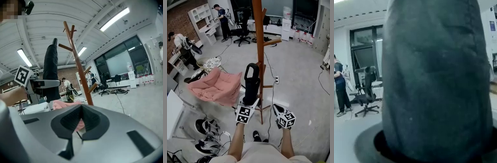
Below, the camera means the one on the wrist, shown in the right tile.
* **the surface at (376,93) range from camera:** 3.05 m.
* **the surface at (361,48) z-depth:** 3.10 m.
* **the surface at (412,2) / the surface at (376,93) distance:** 3.22 m.
